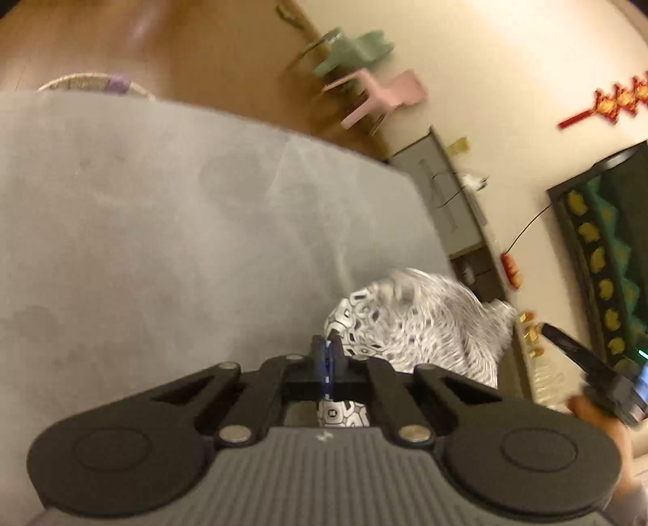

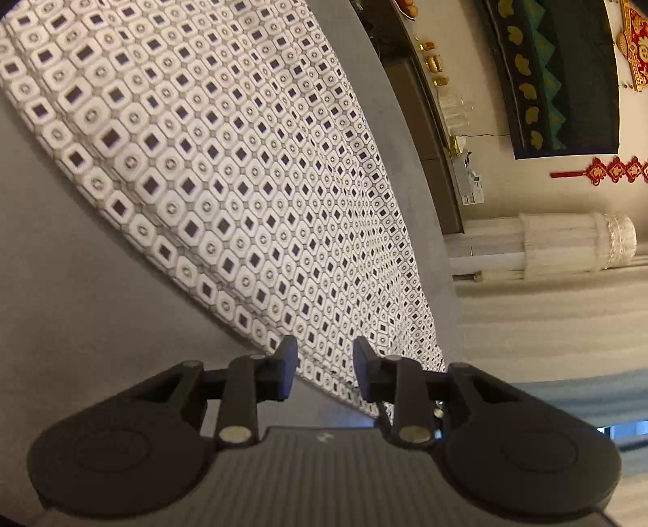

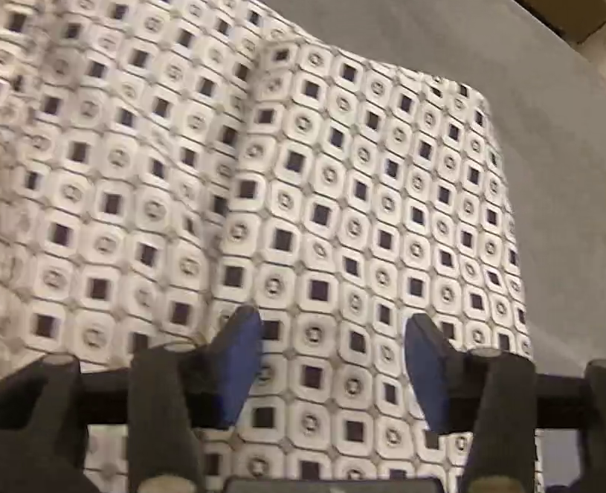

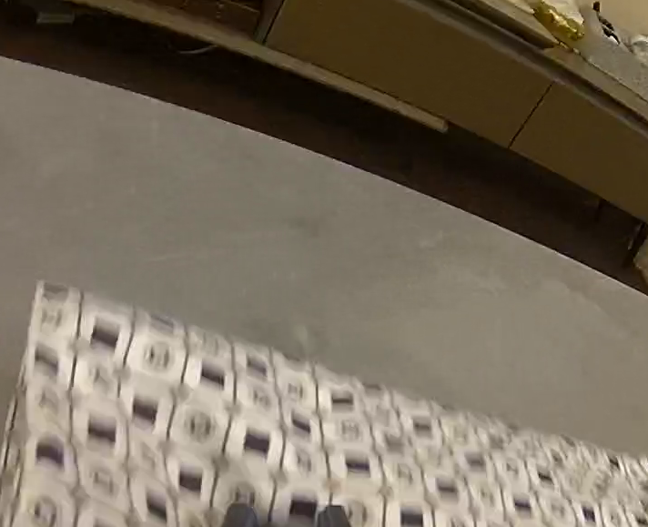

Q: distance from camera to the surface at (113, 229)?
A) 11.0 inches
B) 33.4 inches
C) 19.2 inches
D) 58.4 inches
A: A
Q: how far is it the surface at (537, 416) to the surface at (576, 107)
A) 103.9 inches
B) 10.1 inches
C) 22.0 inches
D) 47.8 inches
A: D
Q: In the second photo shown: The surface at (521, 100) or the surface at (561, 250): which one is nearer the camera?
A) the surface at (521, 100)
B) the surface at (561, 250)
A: A
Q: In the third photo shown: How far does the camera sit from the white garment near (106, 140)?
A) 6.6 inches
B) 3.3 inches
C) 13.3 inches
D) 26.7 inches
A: A
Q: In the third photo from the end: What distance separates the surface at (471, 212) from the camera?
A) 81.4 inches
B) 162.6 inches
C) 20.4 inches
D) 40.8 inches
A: A
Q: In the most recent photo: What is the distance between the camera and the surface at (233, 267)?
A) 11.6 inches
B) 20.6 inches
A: A
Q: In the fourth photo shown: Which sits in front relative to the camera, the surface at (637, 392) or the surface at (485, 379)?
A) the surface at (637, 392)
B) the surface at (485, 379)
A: B
